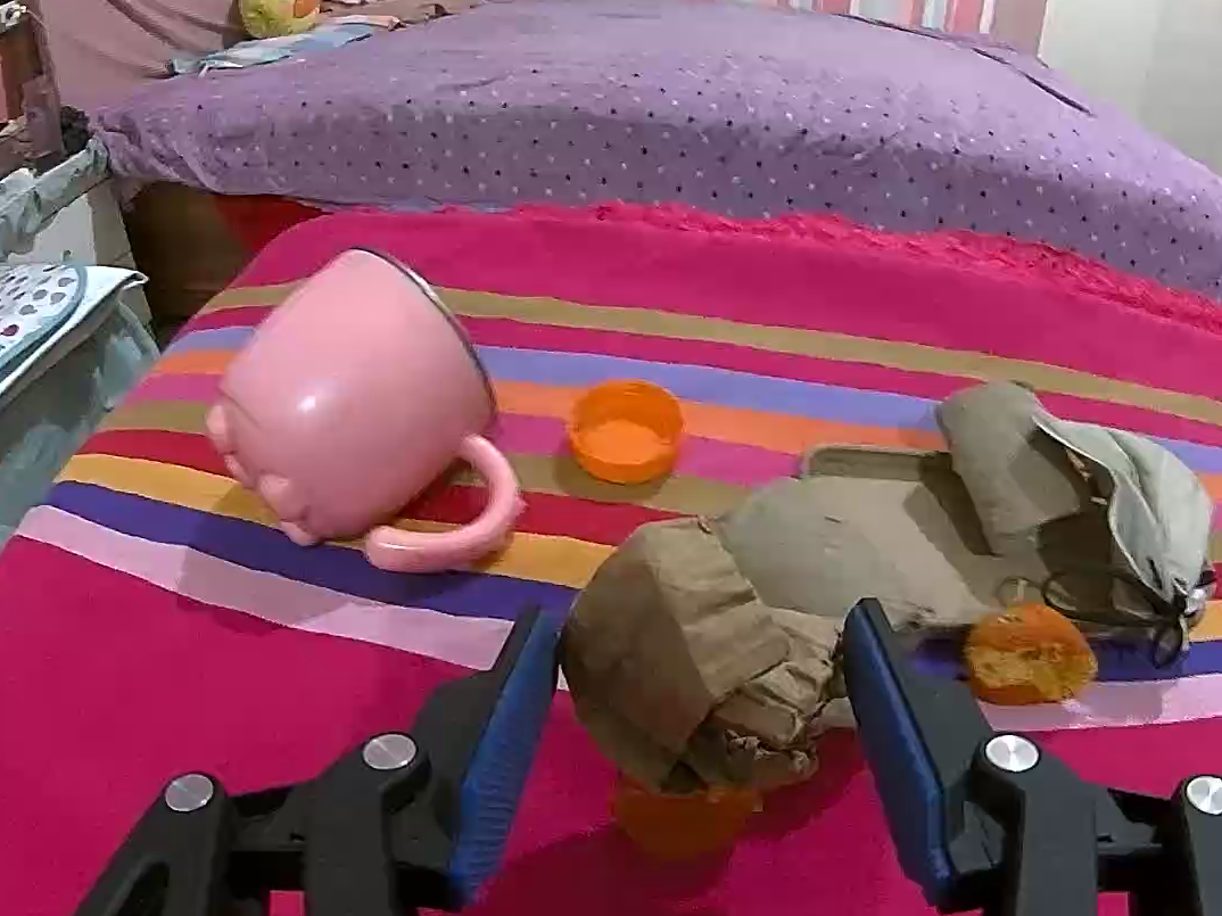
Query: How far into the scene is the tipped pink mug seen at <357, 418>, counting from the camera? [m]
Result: Its depth is about 0.179 m.
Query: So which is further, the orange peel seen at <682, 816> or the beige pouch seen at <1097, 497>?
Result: The beige pouch, by depth.
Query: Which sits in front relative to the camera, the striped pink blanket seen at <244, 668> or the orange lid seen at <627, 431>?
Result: It looks like the striped pink blanket is nearer.
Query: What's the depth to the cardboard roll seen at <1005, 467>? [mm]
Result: Approximately 214 mm.
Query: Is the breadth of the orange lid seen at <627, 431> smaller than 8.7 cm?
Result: Yes
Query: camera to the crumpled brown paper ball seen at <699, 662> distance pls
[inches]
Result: That's 3.9 in.
